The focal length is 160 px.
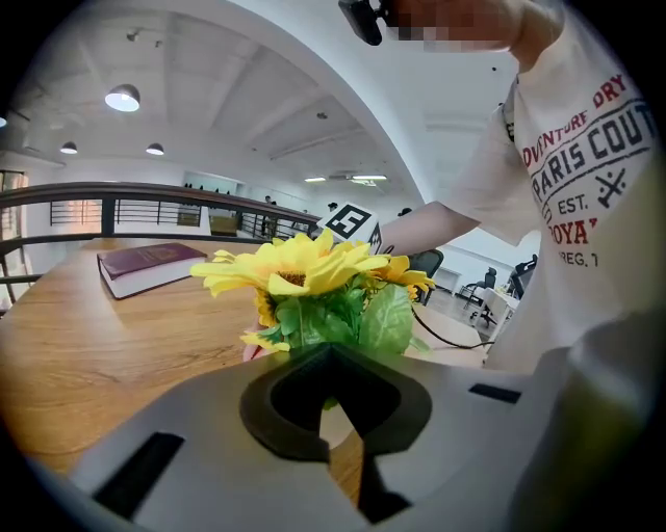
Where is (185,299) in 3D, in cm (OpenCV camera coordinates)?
(-25.7, 6.0, 21.9)

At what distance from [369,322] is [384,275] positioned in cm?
4.1

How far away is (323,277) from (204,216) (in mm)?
5783

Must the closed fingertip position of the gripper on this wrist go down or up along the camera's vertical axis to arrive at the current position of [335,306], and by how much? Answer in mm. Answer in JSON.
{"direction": "up", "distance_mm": 23}

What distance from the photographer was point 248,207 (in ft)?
2.537

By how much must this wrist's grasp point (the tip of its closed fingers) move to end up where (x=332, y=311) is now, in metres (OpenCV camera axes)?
(-0.006, -0.020, 0.004)

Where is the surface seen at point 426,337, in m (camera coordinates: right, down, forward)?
(0.220, 0.162, 0.307)

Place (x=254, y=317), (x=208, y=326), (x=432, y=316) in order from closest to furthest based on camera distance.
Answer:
1. (x=208, y=326)
2. (x=254, y=317)
3. (x=432, y=316)

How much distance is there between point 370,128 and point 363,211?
1.806 m

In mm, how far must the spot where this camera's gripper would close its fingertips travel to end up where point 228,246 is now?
706

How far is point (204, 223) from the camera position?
3.958m

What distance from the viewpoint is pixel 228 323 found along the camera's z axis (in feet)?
0.691

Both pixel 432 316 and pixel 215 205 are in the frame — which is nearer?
pixel 432 316

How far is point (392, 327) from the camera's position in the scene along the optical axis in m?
0.111

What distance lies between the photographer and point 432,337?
311 millimetres

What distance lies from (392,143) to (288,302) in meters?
2.135

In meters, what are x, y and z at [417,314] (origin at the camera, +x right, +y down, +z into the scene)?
(0.263, 0.145, 0.423)

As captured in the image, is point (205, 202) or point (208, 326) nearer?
point (208, 326)

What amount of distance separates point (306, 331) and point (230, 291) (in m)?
0.274

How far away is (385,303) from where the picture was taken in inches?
4.58

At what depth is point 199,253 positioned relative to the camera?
0.327 metres

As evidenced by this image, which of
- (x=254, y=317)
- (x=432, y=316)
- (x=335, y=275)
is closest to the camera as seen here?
(x=335, y=275)

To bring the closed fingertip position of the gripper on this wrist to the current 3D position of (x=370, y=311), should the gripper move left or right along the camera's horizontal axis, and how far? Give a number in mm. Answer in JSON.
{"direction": "right", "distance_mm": 24}

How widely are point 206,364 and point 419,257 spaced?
1.466 metres

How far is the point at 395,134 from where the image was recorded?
1485 millimetres

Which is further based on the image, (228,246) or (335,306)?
(228,246)

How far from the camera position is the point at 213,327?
19.1 centimetres
